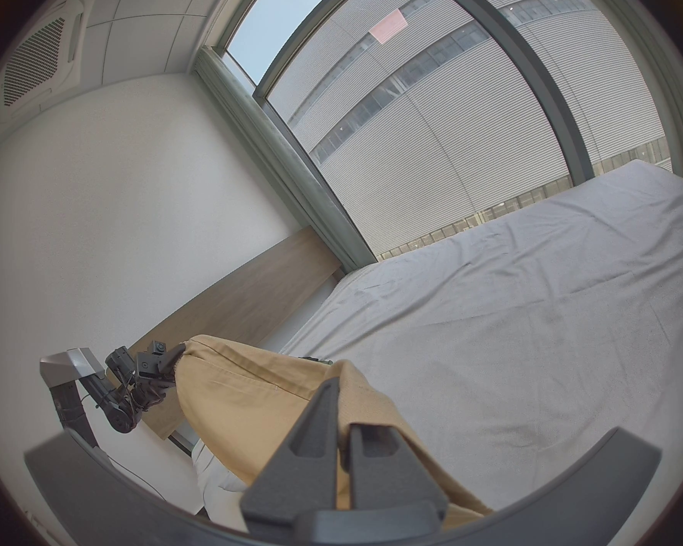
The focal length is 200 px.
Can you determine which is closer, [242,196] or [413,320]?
[413,320]

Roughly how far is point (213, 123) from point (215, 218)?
92.9 cm

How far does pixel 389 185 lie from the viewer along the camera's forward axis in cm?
115.9

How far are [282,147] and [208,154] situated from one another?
0.547 metres

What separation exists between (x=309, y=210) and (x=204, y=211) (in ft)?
2.264

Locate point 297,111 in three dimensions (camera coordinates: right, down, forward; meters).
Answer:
(-0.322, -1.183, 1.196)

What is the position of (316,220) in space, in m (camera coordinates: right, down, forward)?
(-0.176, -0.369, 1.381)

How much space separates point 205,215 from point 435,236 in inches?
55.13

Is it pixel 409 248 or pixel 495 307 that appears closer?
pixel 495 307

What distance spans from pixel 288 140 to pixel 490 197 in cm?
137.0

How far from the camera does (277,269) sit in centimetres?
117.9

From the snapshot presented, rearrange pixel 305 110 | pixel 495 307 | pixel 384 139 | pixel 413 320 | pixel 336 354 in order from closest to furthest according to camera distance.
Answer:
pixel 495 307 < pixel 413 320 < pixel 336 354 < pixel 384 139 < pixel 305 110

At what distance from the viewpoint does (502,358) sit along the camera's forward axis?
298mm

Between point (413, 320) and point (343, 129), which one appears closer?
point (413, 320)

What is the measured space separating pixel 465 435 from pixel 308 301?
1156 mm

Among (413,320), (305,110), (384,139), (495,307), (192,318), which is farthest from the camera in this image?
(305,110)

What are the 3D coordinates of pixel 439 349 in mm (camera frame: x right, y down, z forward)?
(235, 182, 429)

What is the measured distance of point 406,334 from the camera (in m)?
0.551

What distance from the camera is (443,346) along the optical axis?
429mm

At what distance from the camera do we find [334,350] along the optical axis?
70.4 cm

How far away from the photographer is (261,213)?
1304 mm

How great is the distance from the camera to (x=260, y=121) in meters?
1.128

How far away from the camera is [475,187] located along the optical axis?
904mm
